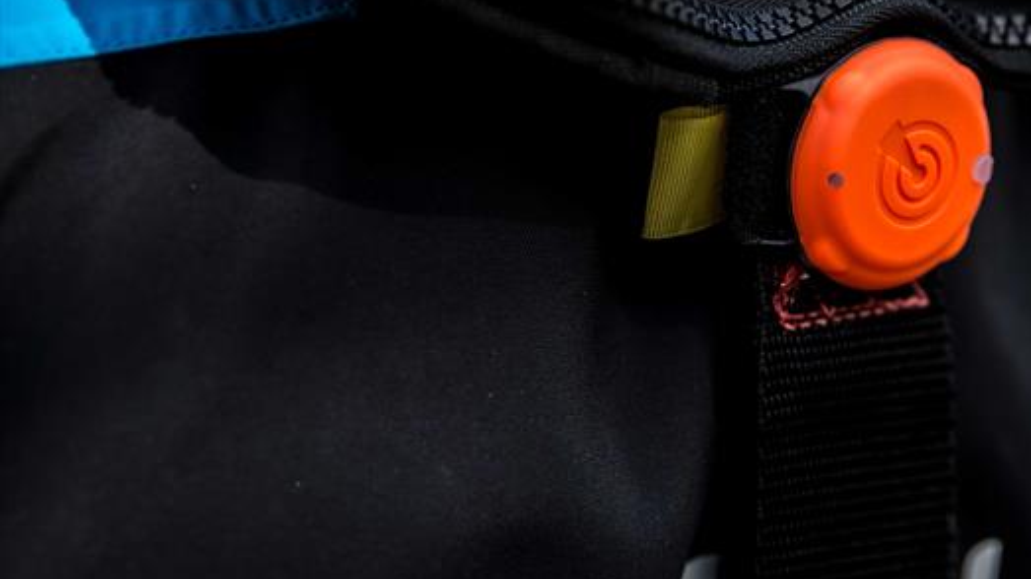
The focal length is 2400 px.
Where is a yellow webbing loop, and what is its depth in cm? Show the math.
Location: (687, 172)
Edges: (673, 237), (700, 107)
Span in pixels = sqrt((700 - 673)^2 + (237 - 107)^2) = 133 px
True span ≈ 2.6 cm
Distance = focal length * true span / span in pixels = 2400 * 2.6 / 133 = 46.9 cm
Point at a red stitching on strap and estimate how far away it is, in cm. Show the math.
Location: (824, 312)
Edges: (773, 302), (929, 304)
Span in pixels = sqrt((929 - 773)^2 + (304 - 302)^2) = 156 px
True span ≈ 3.2 cm
Distance = focal length * true span / span in pixels = 2400 * 3.2 / 156 = 49.2 cm
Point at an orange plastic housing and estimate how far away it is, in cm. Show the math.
Location: (890, 164)
Edges: (854, 286), (927, 42)
Span in pixels = sqrt((927 - 854)^2 + (286 - 42)^2) = 255 px
True span ≈ 5.1 cm
Distance = focal length * true span / span in pixels = 2400 * 5.1 / 255 = 48.0 cm
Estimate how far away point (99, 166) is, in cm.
43.1
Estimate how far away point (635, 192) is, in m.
0.47
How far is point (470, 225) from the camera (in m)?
0.46
